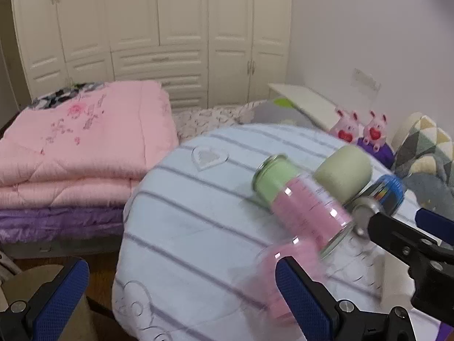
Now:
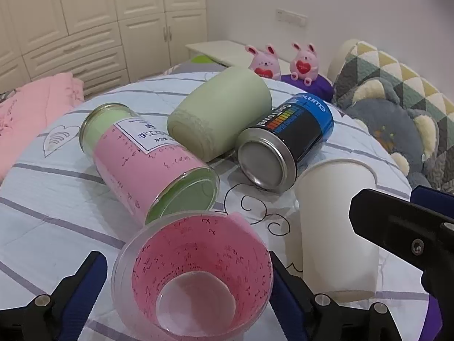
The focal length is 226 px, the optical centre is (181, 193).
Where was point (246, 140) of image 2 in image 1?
[360, 203]
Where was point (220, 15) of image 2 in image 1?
[301, 60]
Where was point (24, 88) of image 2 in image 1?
[113, 85]
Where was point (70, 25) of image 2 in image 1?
[163, 37]
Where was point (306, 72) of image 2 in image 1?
[376, 139]
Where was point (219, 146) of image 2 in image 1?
[342, 203]
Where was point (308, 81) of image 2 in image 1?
[377, 148]
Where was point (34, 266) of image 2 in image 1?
[211, 261]
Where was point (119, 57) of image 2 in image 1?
[202, 79]
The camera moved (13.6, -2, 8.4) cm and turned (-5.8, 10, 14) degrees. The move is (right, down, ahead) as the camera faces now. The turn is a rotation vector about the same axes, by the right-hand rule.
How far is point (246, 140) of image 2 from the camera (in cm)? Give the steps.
Match in image 1: (360, 203)
Lens distortion: too large to triangulate
Estimated depth: about 18.0 cm
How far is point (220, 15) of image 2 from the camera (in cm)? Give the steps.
Match in image 1: (301, 60)
Lens distortion: too large to triangulate
Estimated depth: about 142.6 cm
